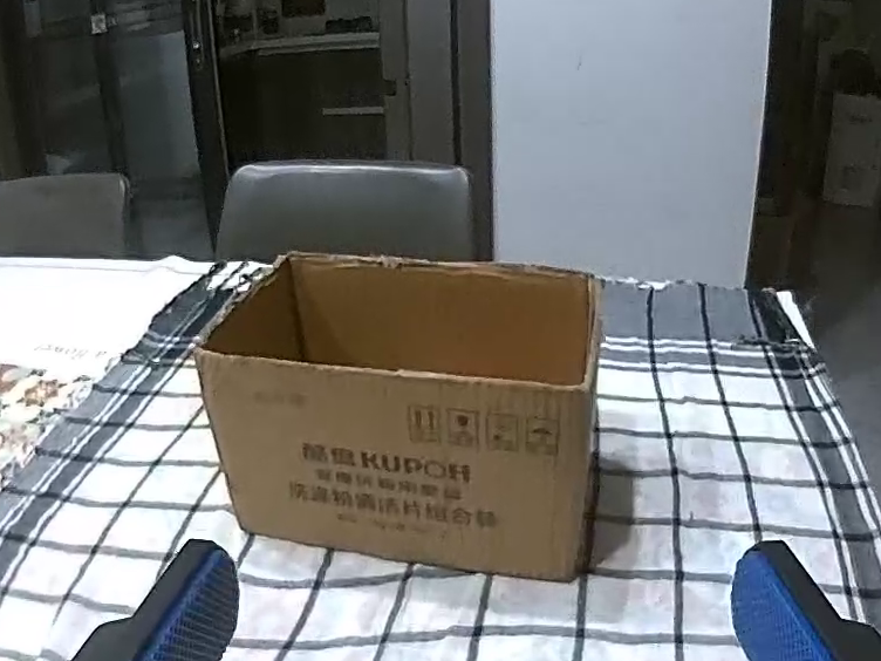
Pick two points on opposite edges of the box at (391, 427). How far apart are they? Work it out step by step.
Physical size: about 20.7 cm
Opposite edges: (381, 556), (405, 261)
Size in the image = sqrt((405 - 381)^2 + (556 - 261)^2) = 296 px
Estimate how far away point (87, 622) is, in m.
0.398
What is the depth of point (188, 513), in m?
0.500
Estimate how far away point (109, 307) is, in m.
0.820
